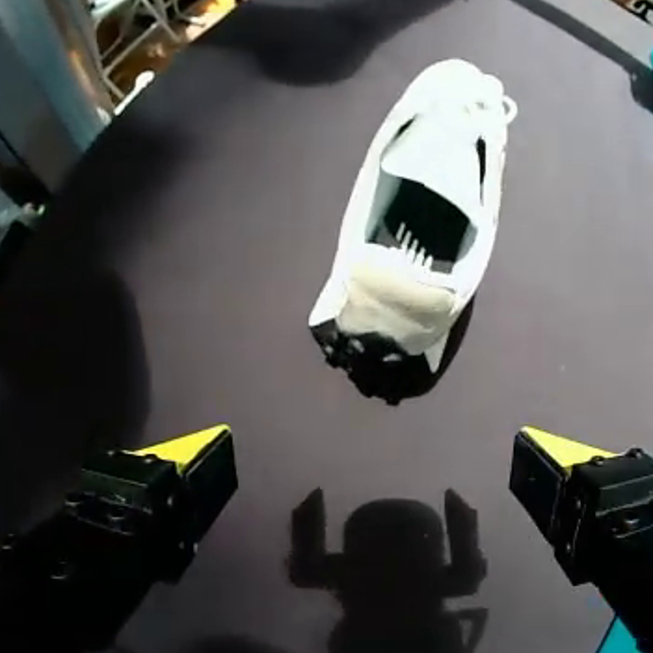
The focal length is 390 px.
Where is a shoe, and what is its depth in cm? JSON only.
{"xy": [421, 211], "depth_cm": 26.9}
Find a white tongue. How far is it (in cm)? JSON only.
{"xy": [434, 155], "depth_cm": 22.0}
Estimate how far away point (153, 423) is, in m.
0.236
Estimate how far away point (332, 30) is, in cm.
40.1
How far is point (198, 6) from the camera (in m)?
1.540
